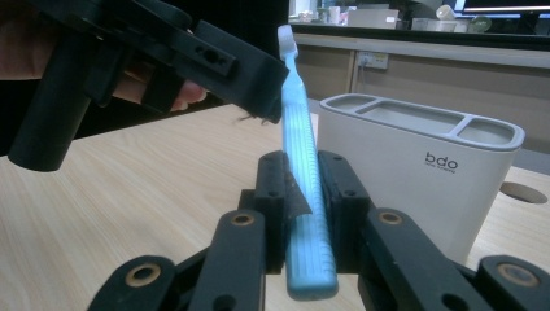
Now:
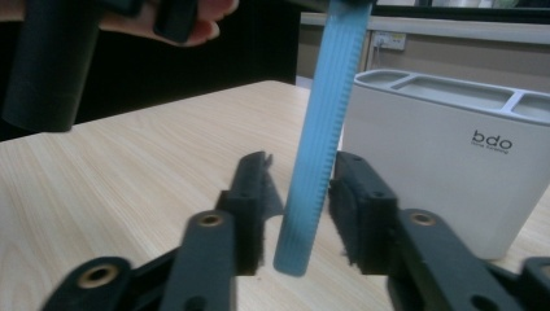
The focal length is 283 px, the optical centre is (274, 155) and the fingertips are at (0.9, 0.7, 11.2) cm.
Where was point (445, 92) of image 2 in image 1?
[407, 115]
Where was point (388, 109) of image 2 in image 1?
[354, 132]
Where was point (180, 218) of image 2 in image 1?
[162, 235]
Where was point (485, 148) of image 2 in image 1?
[436, 168]
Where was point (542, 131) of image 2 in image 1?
[481, 154]
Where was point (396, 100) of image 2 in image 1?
[360, 124]
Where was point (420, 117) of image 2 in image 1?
[381, 139]
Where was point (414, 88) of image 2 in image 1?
[380, 111]
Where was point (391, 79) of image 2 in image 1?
[359, 103]
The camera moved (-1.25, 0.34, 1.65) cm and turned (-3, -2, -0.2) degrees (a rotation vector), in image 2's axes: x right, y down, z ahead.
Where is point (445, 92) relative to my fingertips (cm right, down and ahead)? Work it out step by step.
Same point in image 1: (407, 115)
Lens distortion: small
Corrected for the turn = (407, 115) rotated by (3, 2, 0.2) degrees = (421, 99)
Parallax in x = 421 − 445 = -24 px
Pixels from centre = 421 − 274 = 147 px
Depth = (focal length × move right − pixels from centre × move ahead) / parallax = (283 × (-1.25) − 147 × 1.65) / (-24) = (-353.75 − 242.55) / (-24) = -596.3 / (-24) = 24.8 cm
Right of the camera ≈ 15.1 cm
Down from the camera ≈ -5.6 cm
Offset = (right, down, depth) − fingertips = (15.1, -5.6, 24.8) − (0.9, 0.7, 11.2) = (14.2, -6.3, 13.6) cm
Would the fingertips close on that exact spot? no
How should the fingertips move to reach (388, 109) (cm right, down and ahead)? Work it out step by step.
Same point in image 1: (354, 132)
Lens distortion: small
Corrected for the turn = (354, 132) rotated by (3, 2, 0.2) degrees = (365, 117)
Parallax in x = 365 − 388 = -23 px
Pixels from centre = 365 − 274 = 91 px
Depth = (focal length × move right − pixels from centre × move ahead) / parallax = (283 × (-1.25) − 91 × 1.65) / (-23) = (-353.75 − 150.15) / (-23) = -503.9 / (-23) = 21.9 cm
Right of the camera = (x − centre x) × depth / focal length = (388 − 274) × 21.9 / 283 = 8.8 cm
Down from the camera = (y − centre y) × depth / focal length = (109 − 155) × 21.9 / 283 = -3.6 cm
Offset = (right, down, depth) − fingertips = (8.8, -3.6, 21.9) − (0.9, 0.7, 11.2) = (7.9, -4.3, 10.7) cm
Would the fingertips close on that exact spot? no
